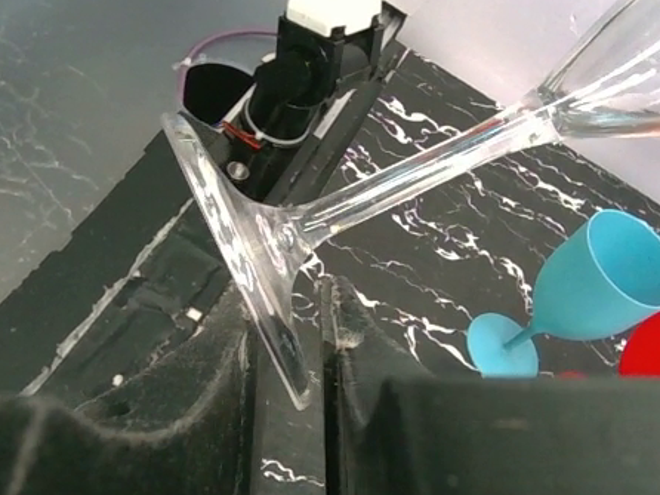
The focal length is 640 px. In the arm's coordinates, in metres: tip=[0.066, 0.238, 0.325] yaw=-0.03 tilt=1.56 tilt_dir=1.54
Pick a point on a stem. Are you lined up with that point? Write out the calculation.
Stem: pixel (518, 128)
Spot straight below the gripper: below the picture
Error right in the picture ≈ 0.042 m
Error up in the picture ≈ 0.032 m
Picture right, in the arm's axes = (cos(yaw), sin(yaw)) = (cos(-0.03), sin(-0.03)) = (1.000, -0.030)
Picture up, in the arm's axes = (-sin(yaw), cos(yaw)) = (0.030, 1.000)
Move = error right × picture right + error up × picture up = 0.042 × (1.000, -0.030) + 0.032 × (0.030, 1.000) = (0.043, 0.031) m
New position = tip + move = (0.066, 0.238) + (0.043, 0.031) = (0.109, 0.269) m
Distance to move = √(0.043² + 0.031²) = 0.053 m
Lined up (within 0.02 m)? 0.053 ≥ 0.02, so no
